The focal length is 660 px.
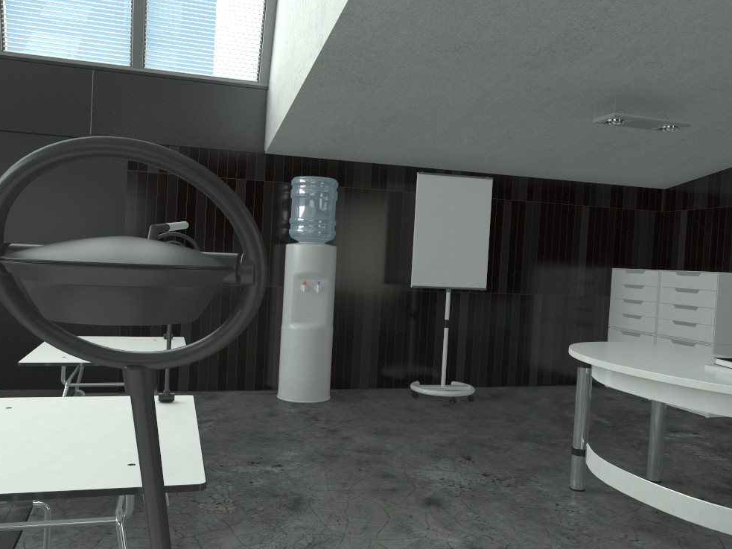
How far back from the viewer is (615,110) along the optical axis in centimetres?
457

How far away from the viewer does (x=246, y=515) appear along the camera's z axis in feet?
9.56

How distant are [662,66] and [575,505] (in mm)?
2538

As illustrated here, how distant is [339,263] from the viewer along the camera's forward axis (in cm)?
569

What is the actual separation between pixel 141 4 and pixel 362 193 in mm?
2272

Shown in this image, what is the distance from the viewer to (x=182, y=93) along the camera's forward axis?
5.28 metres

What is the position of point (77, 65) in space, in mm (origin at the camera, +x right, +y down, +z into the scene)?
(-2215, -1604, 5045)

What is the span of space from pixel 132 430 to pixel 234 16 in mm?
4319

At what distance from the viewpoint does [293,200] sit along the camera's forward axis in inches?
207

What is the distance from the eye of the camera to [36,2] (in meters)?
4.89

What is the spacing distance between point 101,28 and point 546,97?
337 centimetres

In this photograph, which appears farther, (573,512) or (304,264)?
(304,264)

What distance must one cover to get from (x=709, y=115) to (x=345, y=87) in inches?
102

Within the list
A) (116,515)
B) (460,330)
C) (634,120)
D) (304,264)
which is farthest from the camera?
(460,330)

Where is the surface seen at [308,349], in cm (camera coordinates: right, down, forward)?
(-45, 59, 515)

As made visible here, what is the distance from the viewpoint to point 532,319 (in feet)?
20.6

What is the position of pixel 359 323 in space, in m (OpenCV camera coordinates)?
(-0.06, 0.43, 5.77)

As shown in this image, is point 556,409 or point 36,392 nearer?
point 36,392

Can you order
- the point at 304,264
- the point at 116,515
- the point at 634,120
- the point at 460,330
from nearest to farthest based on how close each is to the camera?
the point at 116,515 < the point at 634,120 < the point at 304,264 < the point at 460,330

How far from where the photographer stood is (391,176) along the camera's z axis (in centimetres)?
581

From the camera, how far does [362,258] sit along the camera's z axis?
18.9ft

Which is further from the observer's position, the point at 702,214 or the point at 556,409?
the point at 702,214

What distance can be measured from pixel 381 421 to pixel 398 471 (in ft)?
3.58
